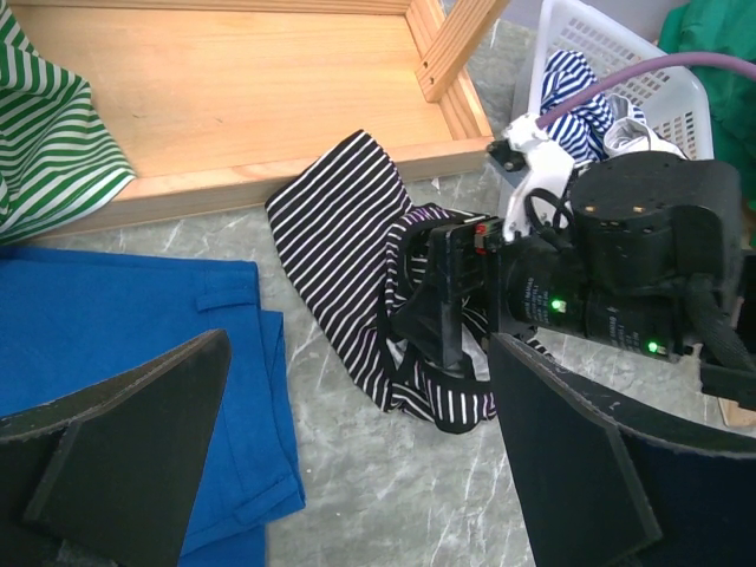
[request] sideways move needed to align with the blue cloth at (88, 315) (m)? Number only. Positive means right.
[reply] -0.208
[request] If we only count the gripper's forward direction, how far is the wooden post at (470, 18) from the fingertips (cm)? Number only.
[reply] 41.5
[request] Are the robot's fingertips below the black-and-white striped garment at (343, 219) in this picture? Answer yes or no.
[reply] Yes
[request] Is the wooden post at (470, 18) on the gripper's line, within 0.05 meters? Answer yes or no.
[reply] No
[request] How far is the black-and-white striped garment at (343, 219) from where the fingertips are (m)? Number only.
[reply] 0.294
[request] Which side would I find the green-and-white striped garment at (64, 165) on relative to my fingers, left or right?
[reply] left
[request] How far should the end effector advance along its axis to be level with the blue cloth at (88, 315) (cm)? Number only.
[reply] 11.4
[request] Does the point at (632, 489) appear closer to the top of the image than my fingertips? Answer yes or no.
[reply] No
